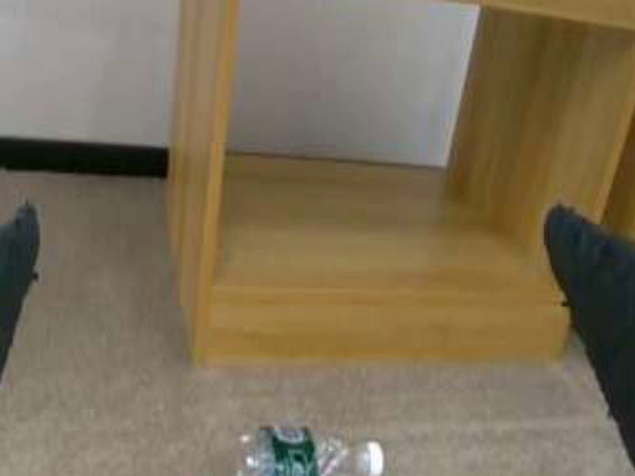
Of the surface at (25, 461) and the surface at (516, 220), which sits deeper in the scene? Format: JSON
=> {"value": "surface at (516, 220)"}
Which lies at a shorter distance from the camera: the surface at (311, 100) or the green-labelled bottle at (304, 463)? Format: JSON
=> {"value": "green-labelled bottle at (304, 463)"}
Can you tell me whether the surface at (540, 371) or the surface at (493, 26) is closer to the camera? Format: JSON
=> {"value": "surface at (540, 371)"}
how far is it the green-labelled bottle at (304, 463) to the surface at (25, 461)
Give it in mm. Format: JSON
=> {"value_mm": 297}
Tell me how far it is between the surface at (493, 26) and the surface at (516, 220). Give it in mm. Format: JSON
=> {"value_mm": 272}
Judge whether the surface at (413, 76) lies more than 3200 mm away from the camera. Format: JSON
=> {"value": false}
